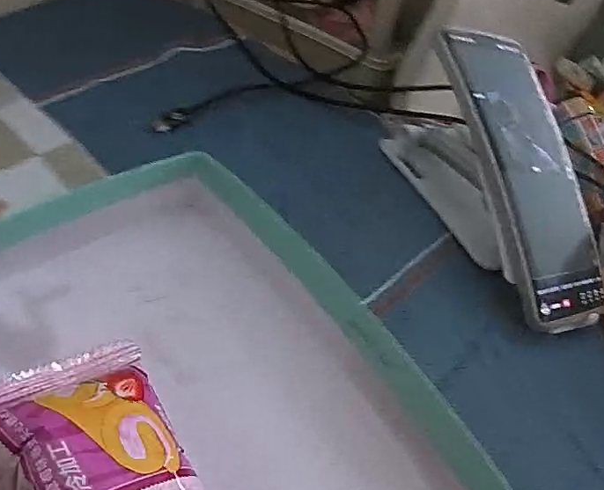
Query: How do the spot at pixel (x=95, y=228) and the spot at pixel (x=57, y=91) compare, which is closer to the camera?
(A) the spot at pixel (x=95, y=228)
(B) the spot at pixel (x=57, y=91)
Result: A
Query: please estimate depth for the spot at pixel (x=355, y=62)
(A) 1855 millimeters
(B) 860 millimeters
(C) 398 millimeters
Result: C
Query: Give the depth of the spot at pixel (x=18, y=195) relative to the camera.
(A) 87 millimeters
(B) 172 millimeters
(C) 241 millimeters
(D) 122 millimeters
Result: C
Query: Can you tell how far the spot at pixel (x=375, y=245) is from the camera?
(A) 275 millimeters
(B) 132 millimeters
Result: A
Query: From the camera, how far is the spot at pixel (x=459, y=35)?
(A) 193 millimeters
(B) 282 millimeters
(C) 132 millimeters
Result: B
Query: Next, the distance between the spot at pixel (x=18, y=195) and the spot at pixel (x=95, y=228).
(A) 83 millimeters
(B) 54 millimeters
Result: B
